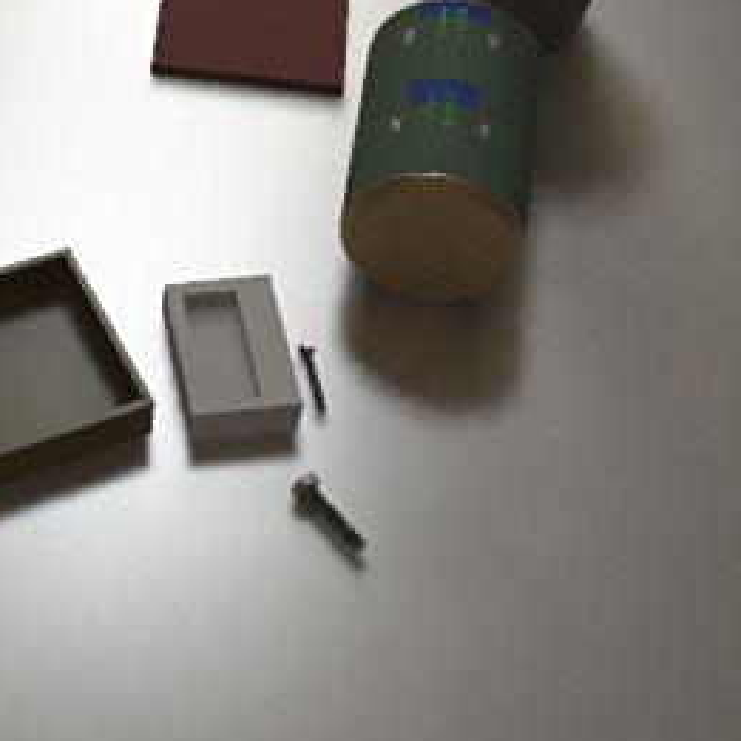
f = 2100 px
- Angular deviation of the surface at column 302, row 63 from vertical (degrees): 90
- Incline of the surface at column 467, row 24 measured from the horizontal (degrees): 0
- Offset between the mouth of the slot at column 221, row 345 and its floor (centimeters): 0.6
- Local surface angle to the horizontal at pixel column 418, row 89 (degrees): 25
